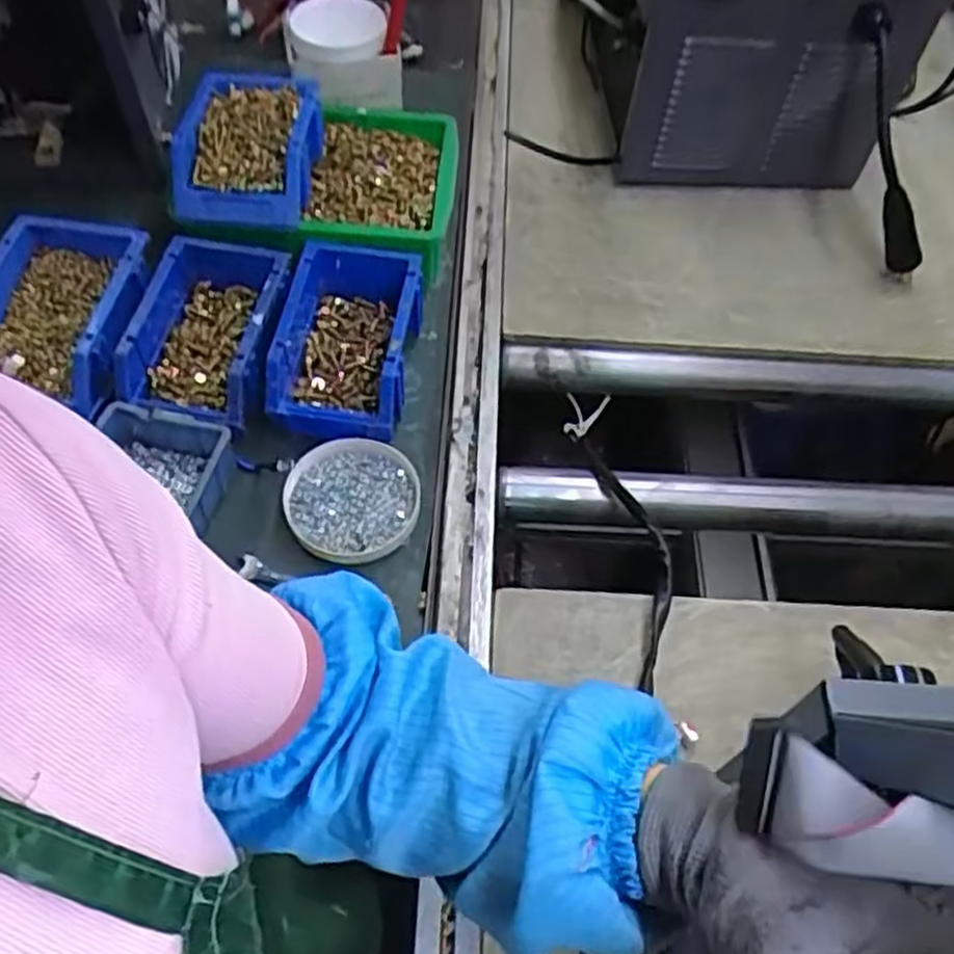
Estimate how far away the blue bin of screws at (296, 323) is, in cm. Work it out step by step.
Edge pixels: (340, 244), (340, 438)
True size ~ 16.5 cm
Size in the image = 438 - 244 = 194 px
Focal length ~ 810 px
Depth = focal length * true size / size in the image = 810 * 16.5 / 194 = 68.9 cm
